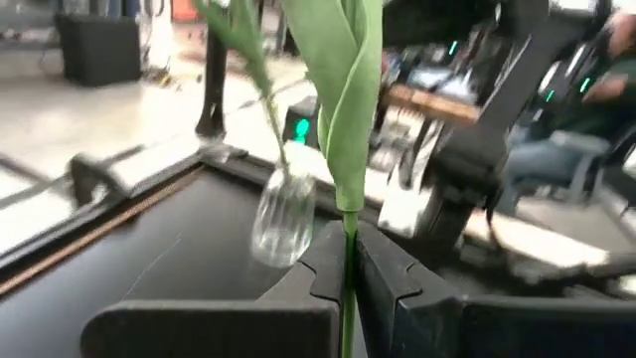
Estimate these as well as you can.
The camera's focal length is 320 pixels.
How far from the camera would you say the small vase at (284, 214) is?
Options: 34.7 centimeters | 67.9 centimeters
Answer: 34.7 centimeters
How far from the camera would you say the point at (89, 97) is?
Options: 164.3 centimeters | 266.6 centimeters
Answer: 266.6 centimeters
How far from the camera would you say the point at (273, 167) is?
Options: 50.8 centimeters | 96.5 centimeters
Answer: 50.8 centimeters
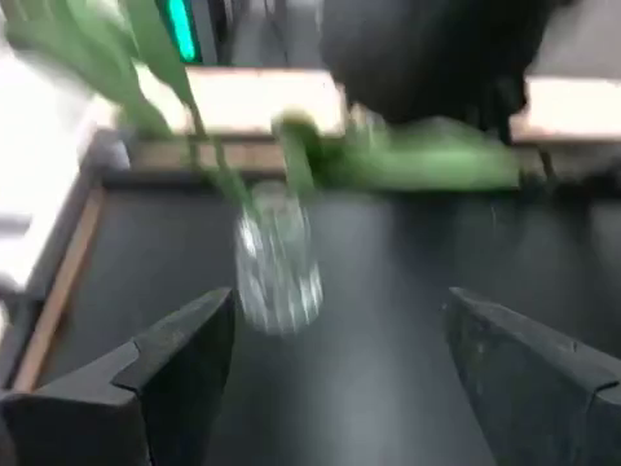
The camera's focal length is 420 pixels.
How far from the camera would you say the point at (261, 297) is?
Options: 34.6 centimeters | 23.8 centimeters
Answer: 34.6 centimeters
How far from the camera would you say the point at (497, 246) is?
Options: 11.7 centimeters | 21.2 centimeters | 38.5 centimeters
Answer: 38.5 centimeters
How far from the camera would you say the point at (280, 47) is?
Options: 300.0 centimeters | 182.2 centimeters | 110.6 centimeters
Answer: 182.2 centimeters
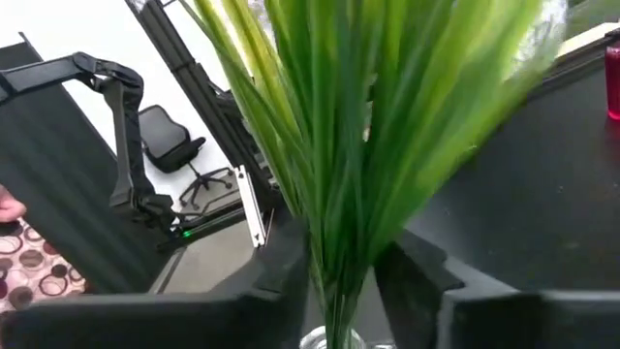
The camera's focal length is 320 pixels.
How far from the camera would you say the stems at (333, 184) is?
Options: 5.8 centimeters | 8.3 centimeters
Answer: 8.3 centimeters
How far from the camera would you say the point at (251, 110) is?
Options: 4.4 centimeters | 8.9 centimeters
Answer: 8.9 centimeters
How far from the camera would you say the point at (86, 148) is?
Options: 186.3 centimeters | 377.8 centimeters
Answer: 186.3 centimeters
